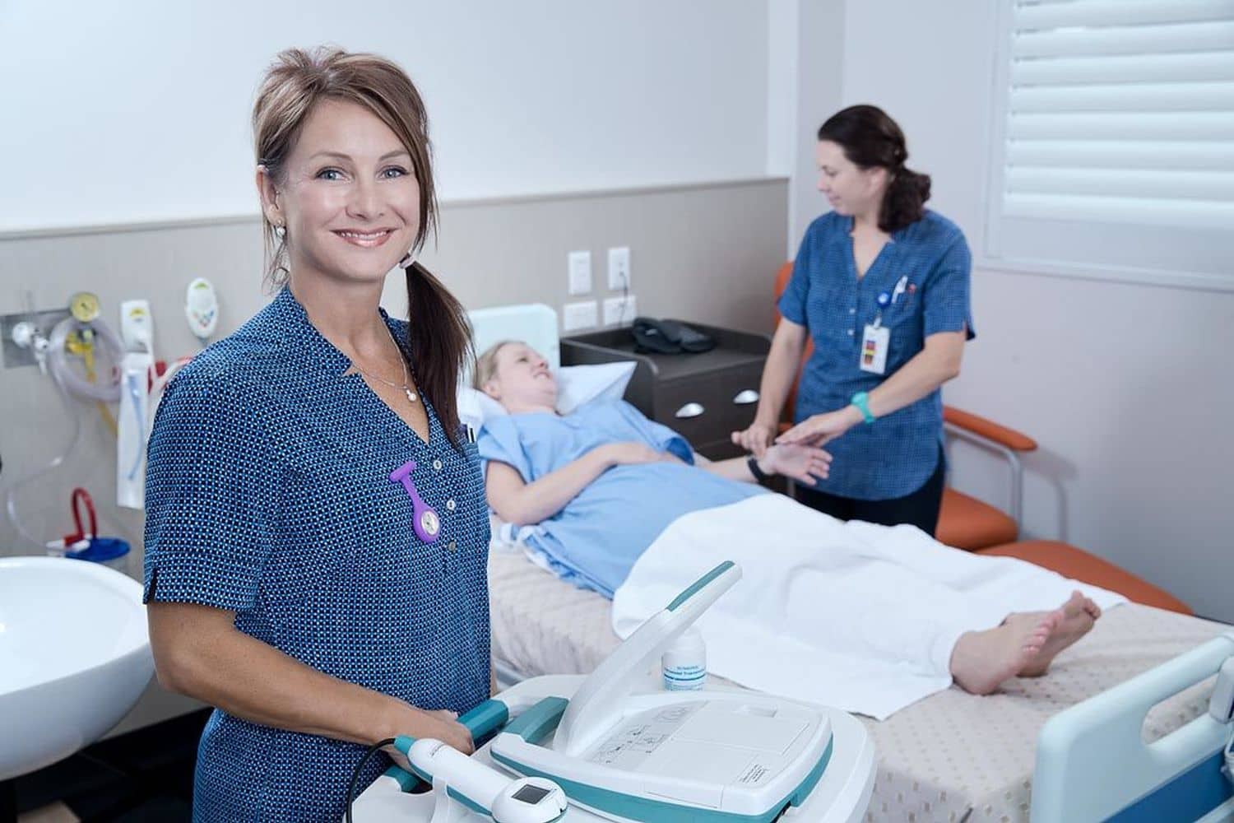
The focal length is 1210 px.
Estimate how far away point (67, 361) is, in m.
2.645
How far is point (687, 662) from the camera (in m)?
1.355
